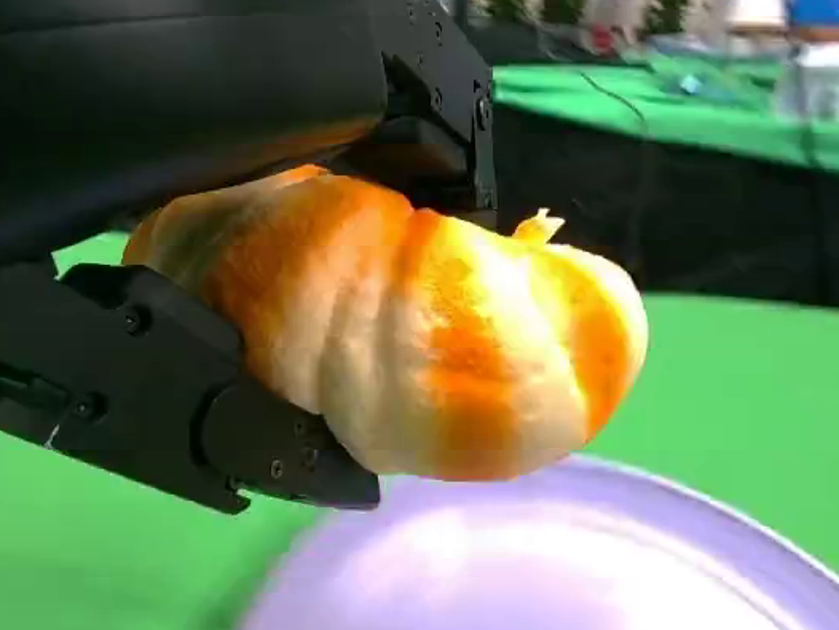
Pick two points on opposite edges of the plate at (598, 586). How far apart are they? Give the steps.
Real size ~ 16.0 cm
Opposite edges: (278, 568), (827, 568)
Apparent size = 827 - 278 = 549 px
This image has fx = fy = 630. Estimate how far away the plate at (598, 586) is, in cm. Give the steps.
Depth = focal length * real size / apparent size = 630 * 16.0 / 549 = 18.4 cm
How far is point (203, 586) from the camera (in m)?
0.21
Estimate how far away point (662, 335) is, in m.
0.39
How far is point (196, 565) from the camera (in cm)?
21.7
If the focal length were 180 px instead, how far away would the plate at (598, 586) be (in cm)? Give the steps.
Depth = focal length * real size / apparent size = 180 * 16.0 / 549 = 5.2 cm
